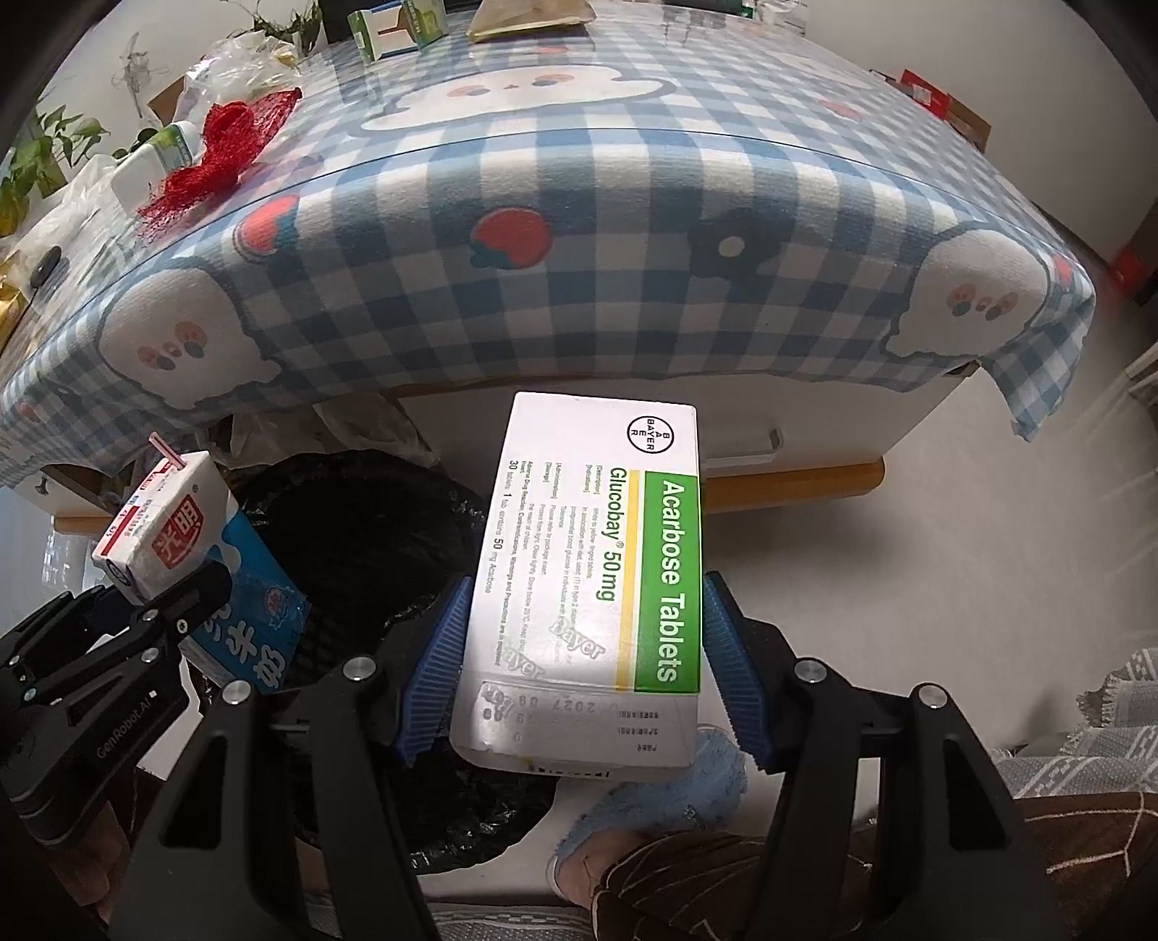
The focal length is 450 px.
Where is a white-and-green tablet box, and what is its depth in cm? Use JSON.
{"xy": [601, 572], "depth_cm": 11.4}
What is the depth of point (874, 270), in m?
0.120
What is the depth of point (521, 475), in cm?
13.0
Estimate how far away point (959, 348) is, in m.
0.154
